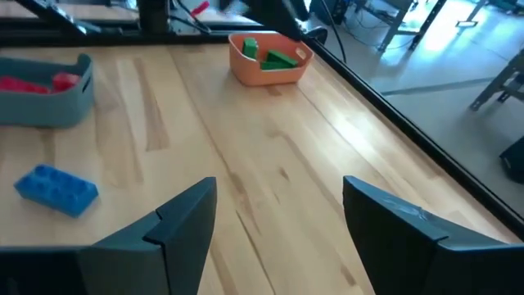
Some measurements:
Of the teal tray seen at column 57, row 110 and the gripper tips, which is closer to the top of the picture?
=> the teal tray seen at column 57, row 110
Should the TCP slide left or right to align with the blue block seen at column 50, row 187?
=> left
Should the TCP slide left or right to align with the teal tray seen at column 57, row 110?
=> left
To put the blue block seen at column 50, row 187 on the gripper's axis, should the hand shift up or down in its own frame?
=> down
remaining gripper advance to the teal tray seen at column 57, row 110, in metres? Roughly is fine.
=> around 0.21 m
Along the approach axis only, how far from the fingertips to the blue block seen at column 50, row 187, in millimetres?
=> around 131 mm
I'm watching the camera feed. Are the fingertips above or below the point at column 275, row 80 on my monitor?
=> below
